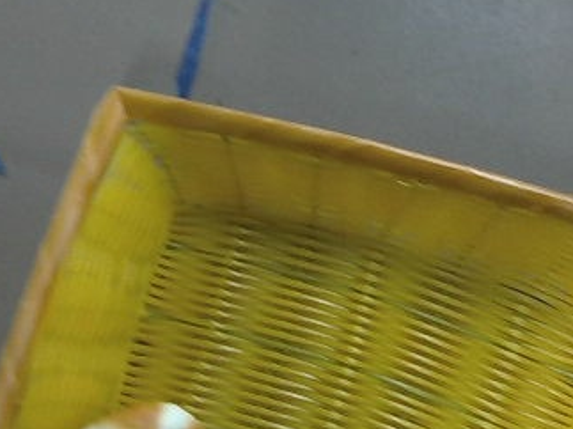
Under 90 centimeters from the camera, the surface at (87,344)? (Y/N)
Y
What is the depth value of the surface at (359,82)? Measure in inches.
Approximately 16.7 inches
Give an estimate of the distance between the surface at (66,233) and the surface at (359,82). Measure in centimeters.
Approximately 16.7 centimeters
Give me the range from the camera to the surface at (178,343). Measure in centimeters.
Approximately 39.8 centimeters
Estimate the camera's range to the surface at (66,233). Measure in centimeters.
Approximately 35.0 centimeters
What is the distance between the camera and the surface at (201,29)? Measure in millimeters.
Approximately 433 millimeters
